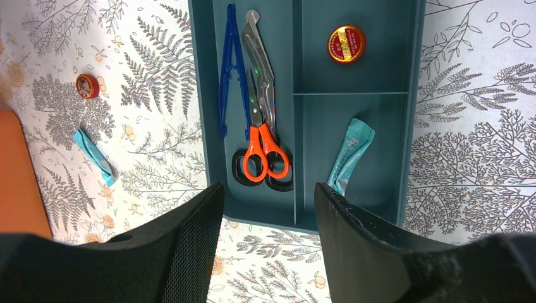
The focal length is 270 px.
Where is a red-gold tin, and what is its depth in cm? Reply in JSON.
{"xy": [347, 41], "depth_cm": 18.5}
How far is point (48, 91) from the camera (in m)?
0.32
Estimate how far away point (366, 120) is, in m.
0.20
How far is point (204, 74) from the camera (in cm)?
21.6
